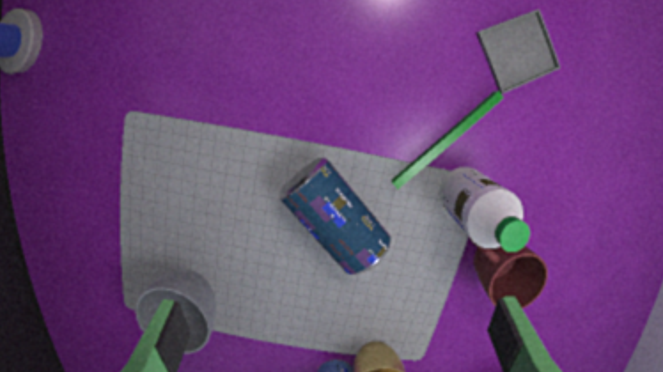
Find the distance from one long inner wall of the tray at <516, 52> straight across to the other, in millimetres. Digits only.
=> 73
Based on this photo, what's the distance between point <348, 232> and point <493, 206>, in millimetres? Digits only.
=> 147
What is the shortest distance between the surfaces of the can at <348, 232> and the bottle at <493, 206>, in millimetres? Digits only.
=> 72
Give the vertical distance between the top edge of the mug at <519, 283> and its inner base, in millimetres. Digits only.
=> 70
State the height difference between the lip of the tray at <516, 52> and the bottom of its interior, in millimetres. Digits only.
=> 9
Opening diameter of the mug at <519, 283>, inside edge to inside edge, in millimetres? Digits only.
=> 74
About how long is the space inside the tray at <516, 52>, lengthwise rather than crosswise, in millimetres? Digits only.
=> 87
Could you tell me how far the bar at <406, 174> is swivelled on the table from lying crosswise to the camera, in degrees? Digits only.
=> 42
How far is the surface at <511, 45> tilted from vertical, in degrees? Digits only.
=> 90
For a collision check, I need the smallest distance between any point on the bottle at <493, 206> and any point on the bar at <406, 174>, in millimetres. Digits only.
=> 31
